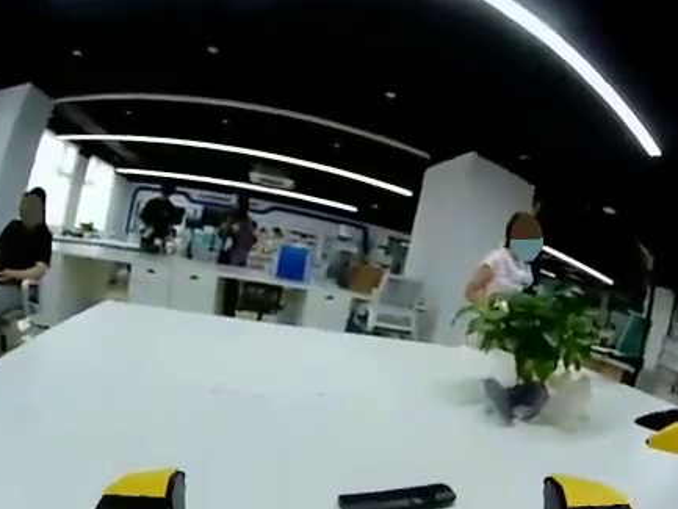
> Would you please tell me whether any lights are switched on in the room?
Yes, they are on.
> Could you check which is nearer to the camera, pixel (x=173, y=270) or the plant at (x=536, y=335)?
The plant at (x=536, y=335)
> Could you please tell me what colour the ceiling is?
The ceiling is black.
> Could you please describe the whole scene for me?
This is an open, office-like room seen across a large table, with a leafy plant and a slim dark object on top. Several people are around the room, including one seated on the left and one wearing a face mask on the right. Long strip lights run overhead, and there are more counters, chairs and boxes in the background.
